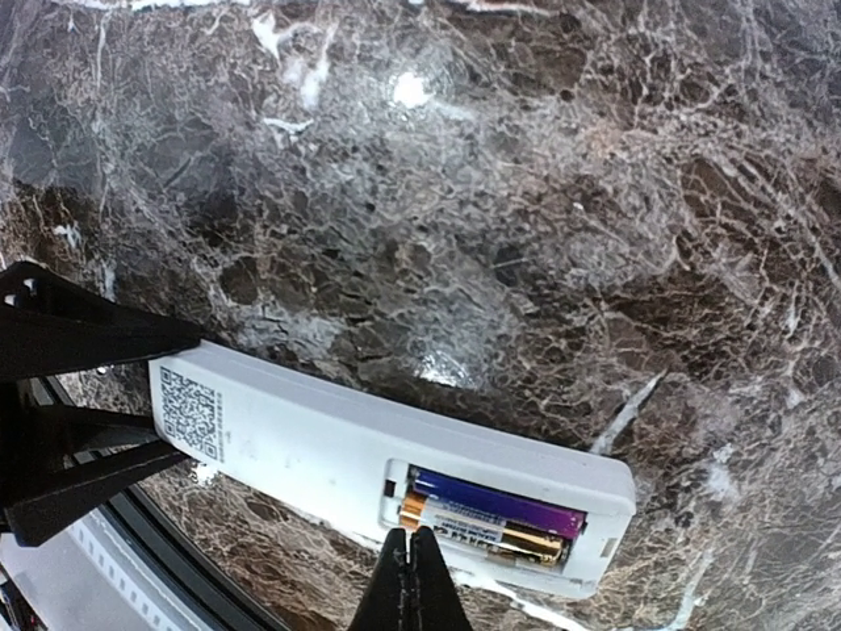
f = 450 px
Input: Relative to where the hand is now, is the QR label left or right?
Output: left
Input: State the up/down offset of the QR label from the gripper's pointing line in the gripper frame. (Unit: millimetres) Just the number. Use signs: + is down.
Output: -8
